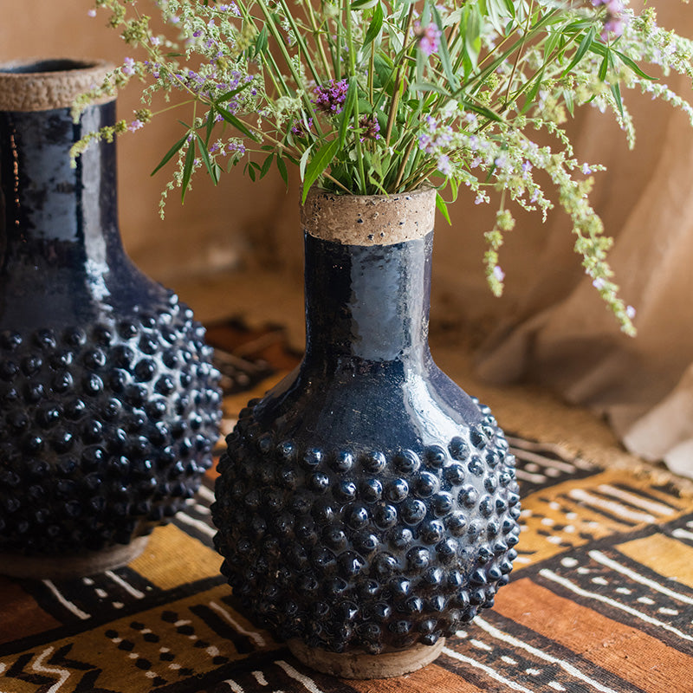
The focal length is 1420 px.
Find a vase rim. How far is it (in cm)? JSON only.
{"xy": [368, 216], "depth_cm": 101.0}
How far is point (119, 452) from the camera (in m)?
1.17
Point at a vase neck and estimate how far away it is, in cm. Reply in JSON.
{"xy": [367, 301], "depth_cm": 103.5}
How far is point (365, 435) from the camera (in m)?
1.04
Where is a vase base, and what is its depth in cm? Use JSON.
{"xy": [366, 660], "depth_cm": 109.9}
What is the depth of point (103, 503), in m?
1.17
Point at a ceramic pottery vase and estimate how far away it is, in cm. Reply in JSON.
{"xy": [365, 461], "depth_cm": 102.6}
